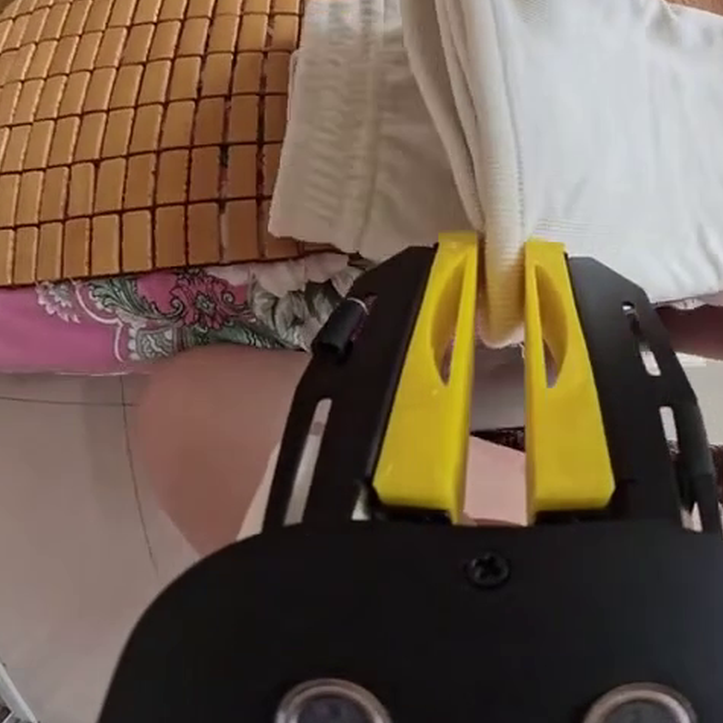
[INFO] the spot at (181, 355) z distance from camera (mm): 330
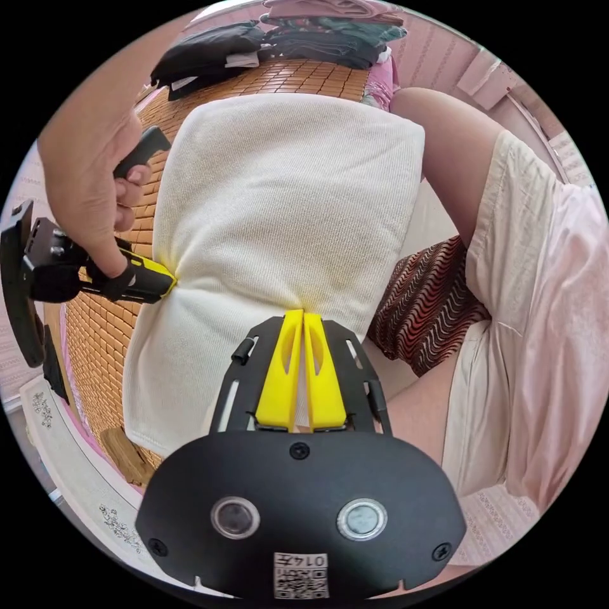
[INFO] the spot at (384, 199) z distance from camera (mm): 146
